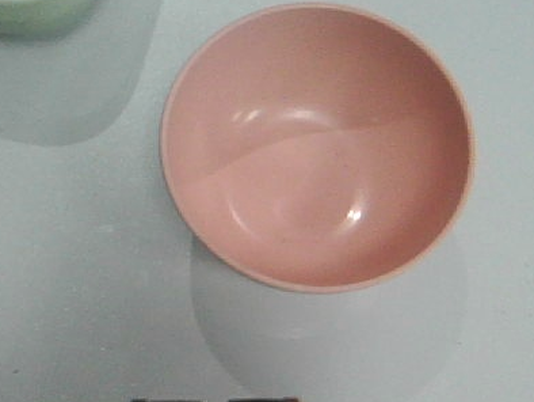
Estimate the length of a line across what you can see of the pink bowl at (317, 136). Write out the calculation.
Physical size ≈ 13.4 cm
Edges: (161, 148), (470, 148)
Size in pixels = 470 − 161 = 309 px
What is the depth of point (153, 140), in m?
0.350
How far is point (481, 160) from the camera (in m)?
0.346
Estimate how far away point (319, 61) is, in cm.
33.7
